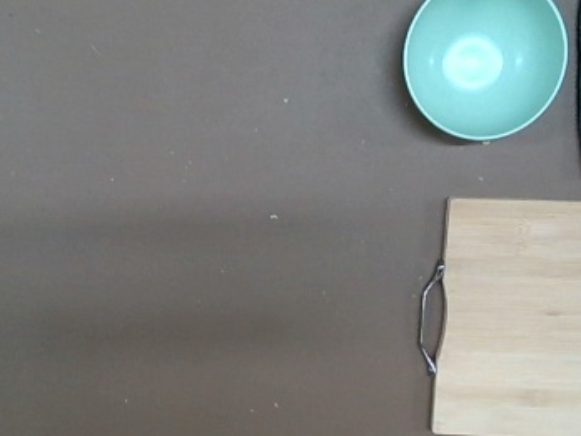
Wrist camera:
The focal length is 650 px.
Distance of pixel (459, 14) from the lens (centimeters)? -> around 57.0 cm
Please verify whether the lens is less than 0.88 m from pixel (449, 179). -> yes
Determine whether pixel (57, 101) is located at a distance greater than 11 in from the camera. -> yes
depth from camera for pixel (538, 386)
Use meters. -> around 0.617 m
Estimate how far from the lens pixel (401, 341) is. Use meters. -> around 0.630 m
